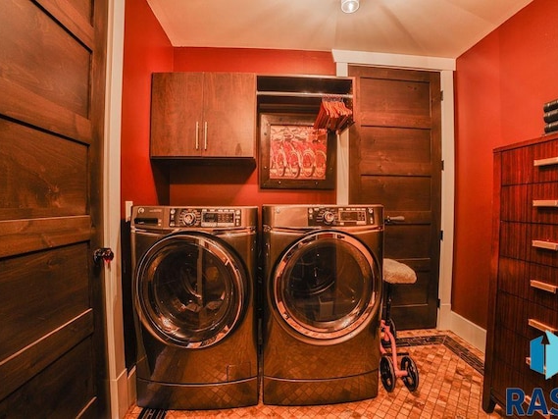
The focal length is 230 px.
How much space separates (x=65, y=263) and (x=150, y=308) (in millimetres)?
459

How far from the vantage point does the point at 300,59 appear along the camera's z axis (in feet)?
6.97

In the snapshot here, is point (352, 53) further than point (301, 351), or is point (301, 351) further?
point (352, 53)

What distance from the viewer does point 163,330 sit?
4.10ft

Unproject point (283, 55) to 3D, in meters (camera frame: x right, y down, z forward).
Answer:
(0.05, -1.41, 2.12)

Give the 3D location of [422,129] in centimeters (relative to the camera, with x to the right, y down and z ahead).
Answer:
(132, -74, 213)

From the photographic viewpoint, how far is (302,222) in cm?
126

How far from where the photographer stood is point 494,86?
5.93 ft

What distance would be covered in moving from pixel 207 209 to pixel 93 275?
2.01ft

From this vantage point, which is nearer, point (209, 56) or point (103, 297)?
point (103, 297)

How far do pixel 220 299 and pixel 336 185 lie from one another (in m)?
1.38

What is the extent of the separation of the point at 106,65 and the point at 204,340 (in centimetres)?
152

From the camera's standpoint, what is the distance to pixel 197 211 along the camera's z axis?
125 centimetres

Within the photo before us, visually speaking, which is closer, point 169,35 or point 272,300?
point 272,300

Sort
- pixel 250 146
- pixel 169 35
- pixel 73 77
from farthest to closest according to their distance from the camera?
pixel 169 35 > pixel 250 146 > pixel 73 77

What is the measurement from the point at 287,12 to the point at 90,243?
6.45 ft

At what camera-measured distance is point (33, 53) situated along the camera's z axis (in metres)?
0.83

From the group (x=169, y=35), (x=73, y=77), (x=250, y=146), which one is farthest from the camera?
(x=169, y=35)

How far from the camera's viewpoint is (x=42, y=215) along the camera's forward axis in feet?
2.86

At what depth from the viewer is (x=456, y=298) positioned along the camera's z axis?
210 cm

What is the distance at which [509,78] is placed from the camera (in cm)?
170

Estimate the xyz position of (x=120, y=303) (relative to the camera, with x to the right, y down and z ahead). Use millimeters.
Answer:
(-868, 515, 1267)

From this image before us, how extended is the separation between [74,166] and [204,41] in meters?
1.66
